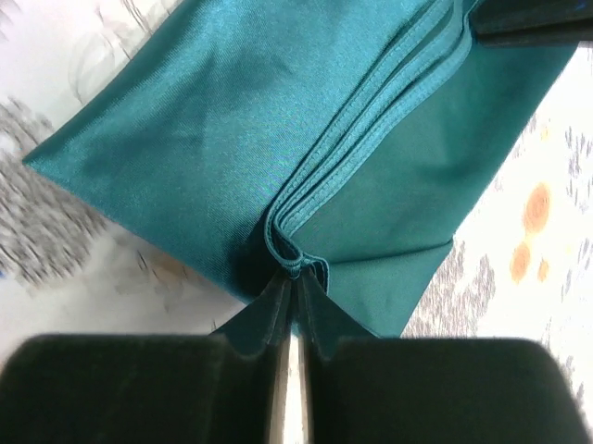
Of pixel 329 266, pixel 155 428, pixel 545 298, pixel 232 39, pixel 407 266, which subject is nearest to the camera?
pixel 155 428

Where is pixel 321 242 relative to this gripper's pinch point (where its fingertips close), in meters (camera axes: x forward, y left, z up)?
(0.011, -0.012, 0.012)

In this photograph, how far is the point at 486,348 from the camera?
3.3 centimetres

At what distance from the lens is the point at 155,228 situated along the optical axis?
125 millimetres

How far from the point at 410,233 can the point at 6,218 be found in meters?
0.164

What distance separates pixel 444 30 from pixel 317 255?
0.125 meters

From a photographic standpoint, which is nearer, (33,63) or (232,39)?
(33,63)

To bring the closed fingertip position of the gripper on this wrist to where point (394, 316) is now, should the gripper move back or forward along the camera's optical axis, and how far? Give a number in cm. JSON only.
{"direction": "forward", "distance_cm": 4.5}

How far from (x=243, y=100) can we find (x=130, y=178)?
4.8 centimetres

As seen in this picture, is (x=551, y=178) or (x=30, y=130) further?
(x=551, y=178)

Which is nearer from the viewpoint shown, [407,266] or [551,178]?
[407,266]

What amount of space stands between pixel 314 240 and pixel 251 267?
0.030 m

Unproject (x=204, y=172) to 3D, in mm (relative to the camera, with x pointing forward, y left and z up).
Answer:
(130, 33, 19)

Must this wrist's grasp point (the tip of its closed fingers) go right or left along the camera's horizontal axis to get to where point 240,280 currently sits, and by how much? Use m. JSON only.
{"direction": "left", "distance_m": 0.021}

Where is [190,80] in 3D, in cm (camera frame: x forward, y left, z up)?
(12.1, 3.6, 4.9)

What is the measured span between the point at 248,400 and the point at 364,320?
0.144 m

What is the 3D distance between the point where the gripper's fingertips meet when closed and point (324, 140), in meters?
0.057

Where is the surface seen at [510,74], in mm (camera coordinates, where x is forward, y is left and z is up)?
(200, -118, 84)

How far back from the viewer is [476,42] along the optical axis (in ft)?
0.615

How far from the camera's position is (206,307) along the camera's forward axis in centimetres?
14.0

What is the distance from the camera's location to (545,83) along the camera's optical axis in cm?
20.9

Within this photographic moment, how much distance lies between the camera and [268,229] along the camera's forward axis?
0.145m

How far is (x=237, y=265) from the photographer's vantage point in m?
0.143

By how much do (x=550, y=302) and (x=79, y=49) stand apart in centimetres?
35.1

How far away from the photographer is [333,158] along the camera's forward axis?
155 mm

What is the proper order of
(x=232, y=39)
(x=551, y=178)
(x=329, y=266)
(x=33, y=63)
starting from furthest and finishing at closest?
(x=551, y=178) > (x=329, y=266) > (x=232, y=39) > (x=33, y=63)

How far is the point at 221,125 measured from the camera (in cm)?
13.0
